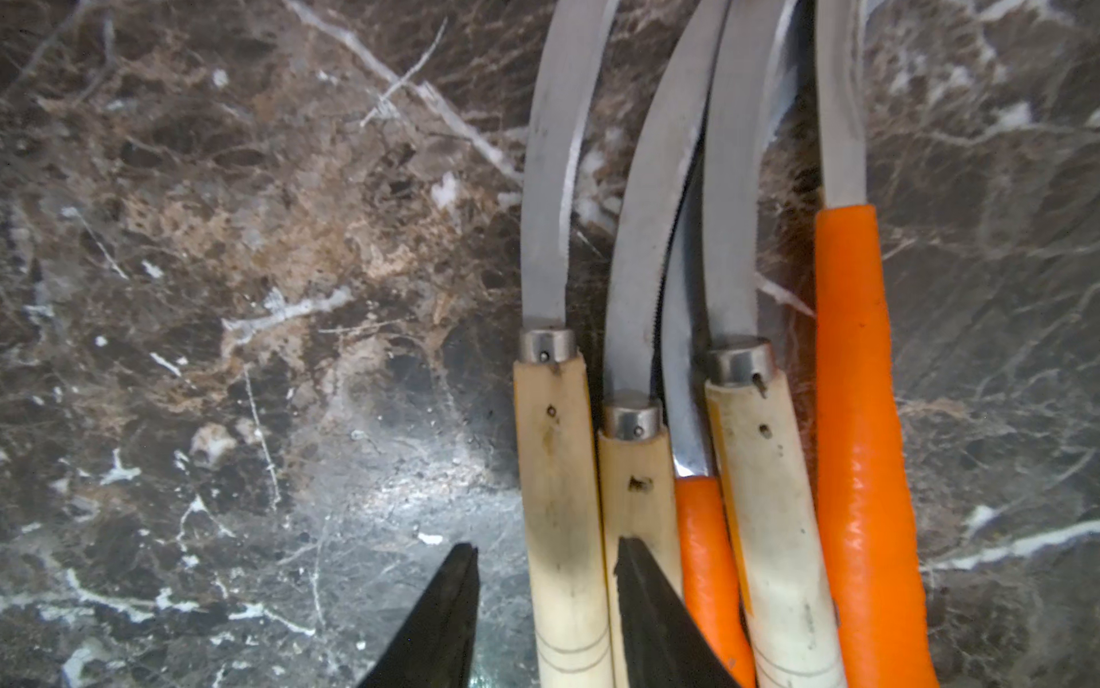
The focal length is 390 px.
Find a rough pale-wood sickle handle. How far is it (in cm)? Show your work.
Position in the image: (552, 385)
Opposite edges: (525, 527), (600, 520)
Span in the image = √((600 − 525)² + (527 − 520)²) = 75 px
Actual span ≈ 2.1 cm
Distance from the camera = focal length × actual span ÷ span in the image = 390 × 2.1 ÷ 75 = 10.9 cm
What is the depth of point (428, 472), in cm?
12.6
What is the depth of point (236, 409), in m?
0.124
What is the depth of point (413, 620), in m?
0.068
